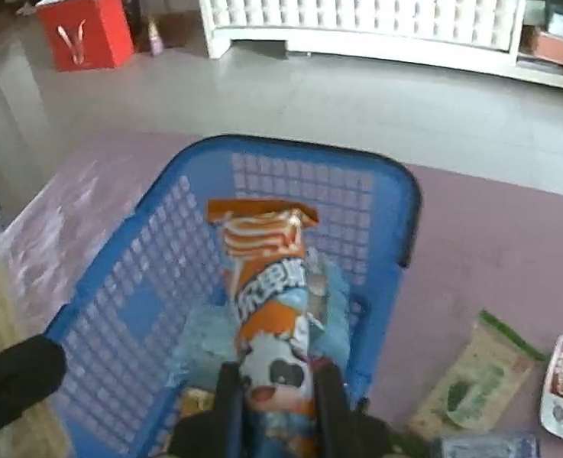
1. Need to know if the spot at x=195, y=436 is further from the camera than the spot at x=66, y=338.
no
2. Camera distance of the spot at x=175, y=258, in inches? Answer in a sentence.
That's 13.2 inches.
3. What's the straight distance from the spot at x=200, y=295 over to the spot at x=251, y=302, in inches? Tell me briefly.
Close to 10.4 inches.
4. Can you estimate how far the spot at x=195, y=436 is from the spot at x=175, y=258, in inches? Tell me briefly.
About 10.2 inches apart.
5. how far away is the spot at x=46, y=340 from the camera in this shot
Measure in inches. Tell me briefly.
Maybe 4.4 inches.
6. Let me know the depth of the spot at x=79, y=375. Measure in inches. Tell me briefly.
Roughly 9.8 inches from the viewpoint.
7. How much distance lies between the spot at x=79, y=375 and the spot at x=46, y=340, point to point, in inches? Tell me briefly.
Best guess: 6.3 inches.
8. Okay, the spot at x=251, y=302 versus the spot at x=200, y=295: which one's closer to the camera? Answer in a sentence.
The nearer one is the spot at x=251, y=302.
